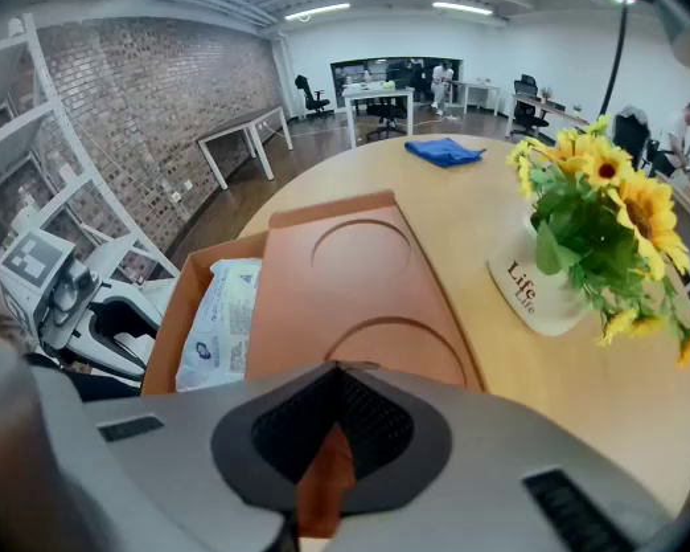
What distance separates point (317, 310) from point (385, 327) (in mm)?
41

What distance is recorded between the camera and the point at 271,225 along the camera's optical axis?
177mm

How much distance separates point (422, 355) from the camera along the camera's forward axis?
0.096 meters

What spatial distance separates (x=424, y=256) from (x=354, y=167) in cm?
33.0

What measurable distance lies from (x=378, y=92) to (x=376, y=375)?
7.691 ft

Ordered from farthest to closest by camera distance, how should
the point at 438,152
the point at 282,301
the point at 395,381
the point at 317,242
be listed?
the point at 438,152 → the point at 317,242 → the point at 282,301 → the point at 395,381

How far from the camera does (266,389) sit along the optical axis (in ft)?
0.236

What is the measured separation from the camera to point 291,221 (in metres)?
0.174

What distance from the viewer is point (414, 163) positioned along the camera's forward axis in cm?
35.2

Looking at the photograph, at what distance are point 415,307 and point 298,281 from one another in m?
0.078

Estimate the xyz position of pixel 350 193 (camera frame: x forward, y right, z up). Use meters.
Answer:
(0.318, 0.011, 0.137)

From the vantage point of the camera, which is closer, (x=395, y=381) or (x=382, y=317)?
(x=395, y=381)

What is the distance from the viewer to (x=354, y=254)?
0.466 feet

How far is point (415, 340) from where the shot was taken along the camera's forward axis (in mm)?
100

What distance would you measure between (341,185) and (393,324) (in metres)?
0.301

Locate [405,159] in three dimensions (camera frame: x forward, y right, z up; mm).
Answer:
(370, 127, 241)

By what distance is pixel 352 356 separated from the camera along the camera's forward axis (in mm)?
101

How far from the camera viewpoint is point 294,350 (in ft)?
0.350

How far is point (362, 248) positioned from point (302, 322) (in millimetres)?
68

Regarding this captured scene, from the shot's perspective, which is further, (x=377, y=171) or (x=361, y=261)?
(x=377, y=171)

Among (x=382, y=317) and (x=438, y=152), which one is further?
(x=438, y=152)

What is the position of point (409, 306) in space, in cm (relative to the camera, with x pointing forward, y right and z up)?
(11.2, 3.7, -1.8)

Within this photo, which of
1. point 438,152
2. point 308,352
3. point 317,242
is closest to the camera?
point 308,352
